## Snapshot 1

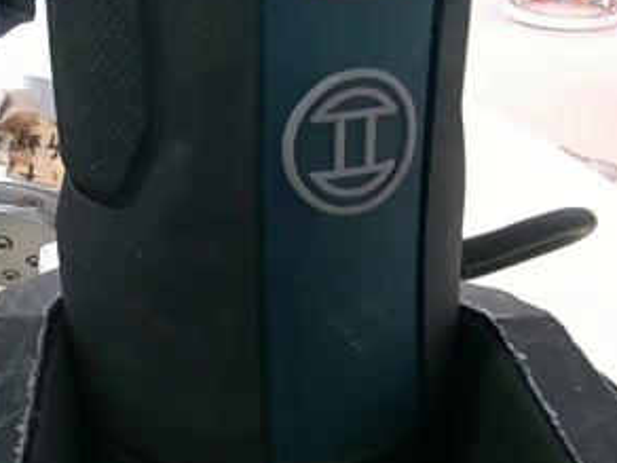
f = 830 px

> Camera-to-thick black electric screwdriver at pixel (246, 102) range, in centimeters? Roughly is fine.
6 cm
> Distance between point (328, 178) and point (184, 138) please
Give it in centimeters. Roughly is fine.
1 cm
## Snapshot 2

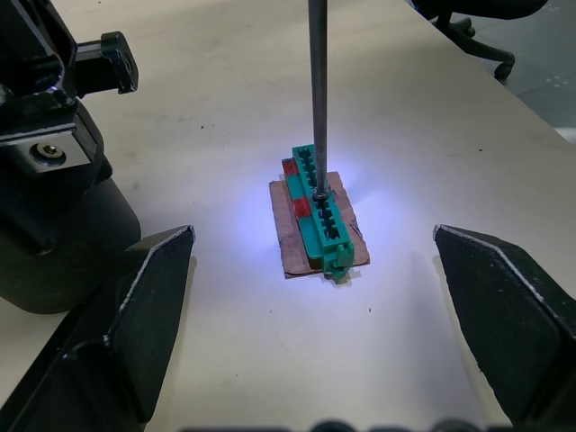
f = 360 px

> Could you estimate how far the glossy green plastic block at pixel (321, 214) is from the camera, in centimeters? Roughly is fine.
11 cm
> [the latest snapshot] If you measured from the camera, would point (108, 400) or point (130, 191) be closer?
point (108, 400)
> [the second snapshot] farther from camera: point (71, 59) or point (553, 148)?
point (553, 148)
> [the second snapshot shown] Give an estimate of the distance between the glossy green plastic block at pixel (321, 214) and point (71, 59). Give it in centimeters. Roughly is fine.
8 cm
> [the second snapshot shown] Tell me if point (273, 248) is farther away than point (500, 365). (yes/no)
yes
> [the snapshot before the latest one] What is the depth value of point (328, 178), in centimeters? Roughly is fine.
6 cm
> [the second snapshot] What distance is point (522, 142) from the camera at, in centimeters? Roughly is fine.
13 cm
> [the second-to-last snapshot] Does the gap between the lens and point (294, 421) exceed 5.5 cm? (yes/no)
yes
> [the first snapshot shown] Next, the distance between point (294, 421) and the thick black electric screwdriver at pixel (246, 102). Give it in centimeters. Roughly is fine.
3 cm
